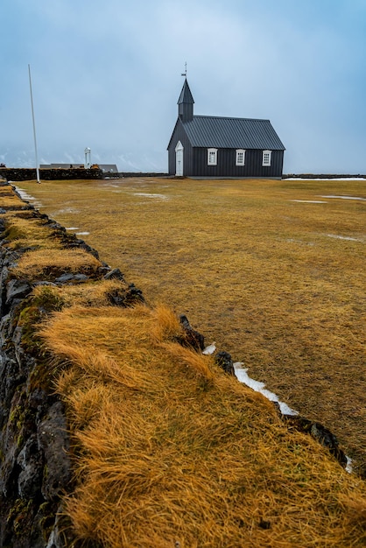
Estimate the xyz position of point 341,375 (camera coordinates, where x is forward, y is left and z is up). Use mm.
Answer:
(3557, -1434, -925)

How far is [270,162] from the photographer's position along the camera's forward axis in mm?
42656

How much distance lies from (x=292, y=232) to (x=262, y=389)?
7.77 m

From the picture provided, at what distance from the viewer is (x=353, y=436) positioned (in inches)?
110

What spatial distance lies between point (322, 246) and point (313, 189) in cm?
2316

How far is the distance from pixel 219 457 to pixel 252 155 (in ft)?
140

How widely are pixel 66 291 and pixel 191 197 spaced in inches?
659

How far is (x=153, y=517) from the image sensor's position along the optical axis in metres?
1.53

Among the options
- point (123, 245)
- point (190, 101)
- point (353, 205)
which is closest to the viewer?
point (123, 245)

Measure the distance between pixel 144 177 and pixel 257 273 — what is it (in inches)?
1556

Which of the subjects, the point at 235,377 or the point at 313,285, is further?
the point at 313,285

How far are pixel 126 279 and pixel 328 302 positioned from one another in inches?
120

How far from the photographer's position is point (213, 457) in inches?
72.2

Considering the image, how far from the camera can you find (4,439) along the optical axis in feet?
9.34

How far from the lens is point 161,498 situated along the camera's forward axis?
5.29ft

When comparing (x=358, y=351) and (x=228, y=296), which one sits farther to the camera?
(x=228, y=296)

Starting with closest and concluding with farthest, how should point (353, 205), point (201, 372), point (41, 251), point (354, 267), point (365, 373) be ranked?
point (201, 372), point (365, 373), point (41, 251), point (354, 267), point (353, 205)

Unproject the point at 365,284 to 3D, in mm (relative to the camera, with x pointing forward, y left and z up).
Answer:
(5980, -2784, -167)

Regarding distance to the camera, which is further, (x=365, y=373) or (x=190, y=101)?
(x=190, y=101)

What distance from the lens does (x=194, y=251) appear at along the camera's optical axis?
26.5 ft

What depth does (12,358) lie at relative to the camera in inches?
128

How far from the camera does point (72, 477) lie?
1762mm

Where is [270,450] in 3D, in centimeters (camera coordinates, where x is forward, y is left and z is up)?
(188, -42, -85)
